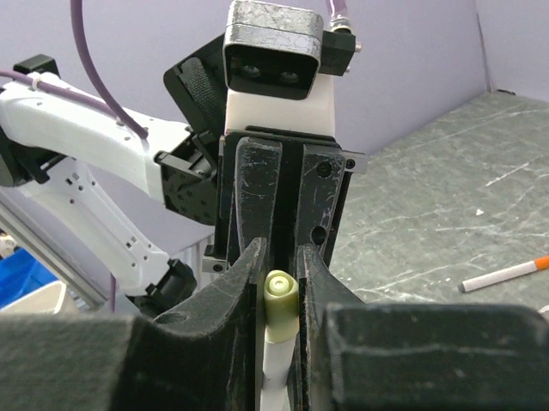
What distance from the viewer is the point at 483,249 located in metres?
0.489

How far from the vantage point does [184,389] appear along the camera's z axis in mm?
50

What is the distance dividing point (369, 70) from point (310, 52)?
67.9cm

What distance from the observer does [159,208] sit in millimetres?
824

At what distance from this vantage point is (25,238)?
0.731 m

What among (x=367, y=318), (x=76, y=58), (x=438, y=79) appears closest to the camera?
(x=367, y=318)

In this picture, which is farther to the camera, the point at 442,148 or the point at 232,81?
the point at 442,148

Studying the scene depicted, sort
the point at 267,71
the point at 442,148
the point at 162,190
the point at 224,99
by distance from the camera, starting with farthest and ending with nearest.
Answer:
1. the point at 442,148
2. the point at 162,190
3. the point at 224,99
4. the point at 267,71

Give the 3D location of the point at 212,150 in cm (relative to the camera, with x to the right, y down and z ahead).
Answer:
(-4.7, -4.2, 29.1)

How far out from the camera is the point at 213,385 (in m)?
0.057

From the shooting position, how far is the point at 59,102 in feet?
1.173

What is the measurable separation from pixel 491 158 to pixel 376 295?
33.6 cm

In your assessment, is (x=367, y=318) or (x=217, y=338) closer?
(x=367, y=318)

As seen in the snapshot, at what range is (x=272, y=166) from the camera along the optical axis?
18.0 centimetres

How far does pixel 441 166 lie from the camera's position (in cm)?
67.7

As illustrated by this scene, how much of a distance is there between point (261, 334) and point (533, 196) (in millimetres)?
562

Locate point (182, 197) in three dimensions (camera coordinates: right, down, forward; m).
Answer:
(-0.078, -0.007, 0.324)

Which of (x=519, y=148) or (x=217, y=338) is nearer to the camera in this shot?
(x=217, y=338)

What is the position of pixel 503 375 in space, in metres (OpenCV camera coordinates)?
(0.019, 0.014, 0.029)

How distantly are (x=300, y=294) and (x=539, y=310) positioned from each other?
0.412m

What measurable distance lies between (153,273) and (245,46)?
0.425m

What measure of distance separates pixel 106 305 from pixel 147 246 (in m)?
0.405

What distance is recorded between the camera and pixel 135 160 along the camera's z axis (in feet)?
1.082
